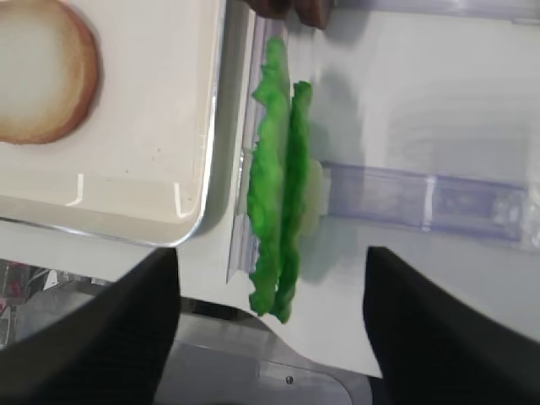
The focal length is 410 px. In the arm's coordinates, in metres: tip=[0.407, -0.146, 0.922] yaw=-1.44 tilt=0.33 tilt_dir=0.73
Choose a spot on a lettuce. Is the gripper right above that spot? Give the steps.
Lettuce: pixel (278, 181)
Spot straight below the gripper: (284, 251)
Offset right in the picture ≈ -0.001 m
Offset up in the picture ≈ 0.025 m
Picture right, in the arm's axes = (cos(yaw), sin(yaw)) = (cos(-1.44), sin(-1.44)) = (0.130, -0.991)
Picture up, in the arm's axes = (-sin(yaw), cos(yaw)) = (0.991, 0.130)
Move = offset right × picture right + offset up × picture up = -0.001 × (0.130, -0.991) + 0.025 × (0.991, 0.130) = (0.025, 0.004) m
Target = tip + move = (0.407, -0.146) + (0.025, 0.004) = (0.432, -0.142) m
Distance to move = √(0.025² + 0.004²) = 0.025 m
Lined up (within 0.02 m)? 0.025 ≥ 0.02, so no
